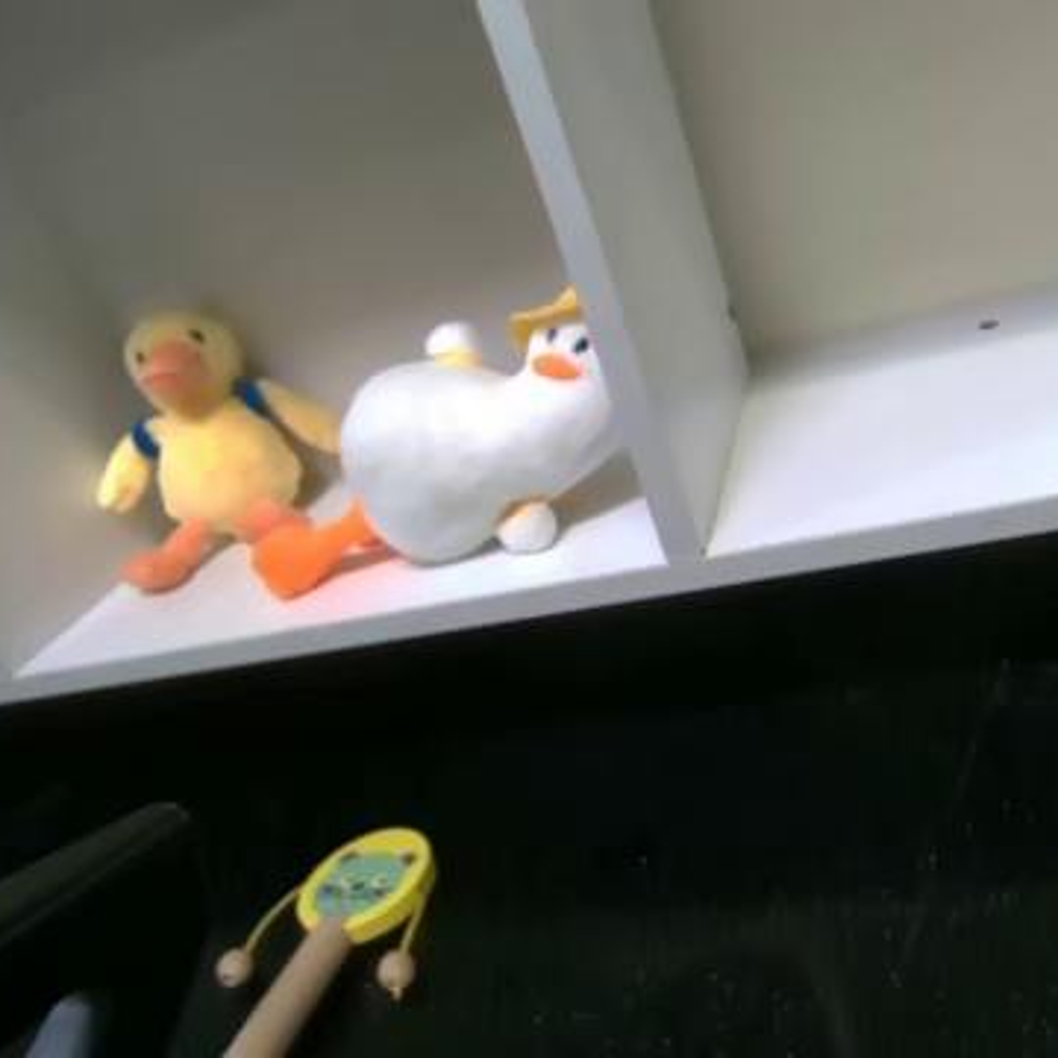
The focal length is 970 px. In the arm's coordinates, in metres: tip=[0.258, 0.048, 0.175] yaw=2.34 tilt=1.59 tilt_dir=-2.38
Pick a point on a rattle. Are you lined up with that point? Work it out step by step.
Rattle: pixel (354, 894)
Going straight down, the gripper lands: below the image
Error right in the image ≈ -0.170 m
Error up in the image ≈ 0.167 m
Image right, in the arm's axes = (cos(yaw), sin(yaw)) = (cos(2.34), sin(2.34)) = (-0.696, 0.718)
Image up, in the arm's axes = (-sin(yaw), cos(yaw)) = (-0.718, -0.696)
Move = error right * image right + error up * image up = -0.170 * (-0.696, 0.718) + 0.167 * (-0.718, -0.696) = (-0.002, -0.238) m
Target = tip + move = (0.258, 0.048) + (-0.002, -0.238) = (0.256, -0.190) m
Length of the move = sqrt((-0.002)^2 + (-0.238)^2) = 0.238 m
Lined up (within 0.02 m)? 0.238 >= 0.02, so no
